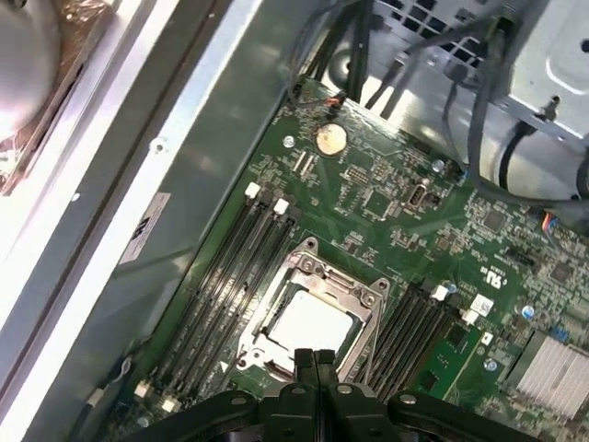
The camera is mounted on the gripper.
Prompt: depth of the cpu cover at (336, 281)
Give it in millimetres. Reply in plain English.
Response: Roughly 241 mm.

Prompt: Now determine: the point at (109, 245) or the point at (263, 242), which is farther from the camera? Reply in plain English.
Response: The point at (263, 242).

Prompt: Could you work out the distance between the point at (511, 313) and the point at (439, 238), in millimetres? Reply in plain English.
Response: Around 72 mm.

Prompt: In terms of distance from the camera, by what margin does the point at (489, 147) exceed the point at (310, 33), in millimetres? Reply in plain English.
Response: Just about 35 mm.

